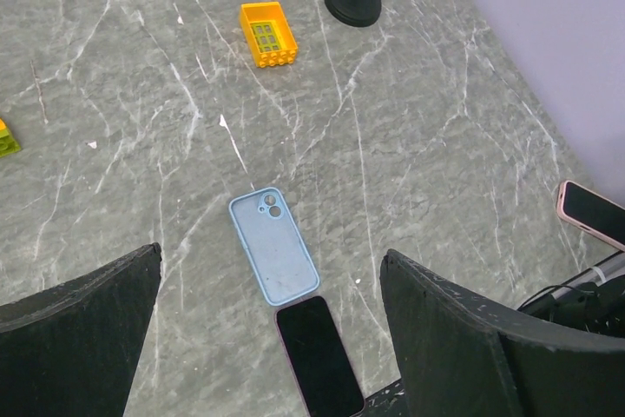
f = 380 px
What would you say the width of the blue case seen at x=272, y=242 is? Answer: 7.7 cm
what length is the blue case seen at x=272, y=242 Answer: 15.2 cm
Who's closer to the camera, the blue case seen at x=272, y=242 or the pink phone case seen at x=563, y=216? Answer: the blue case
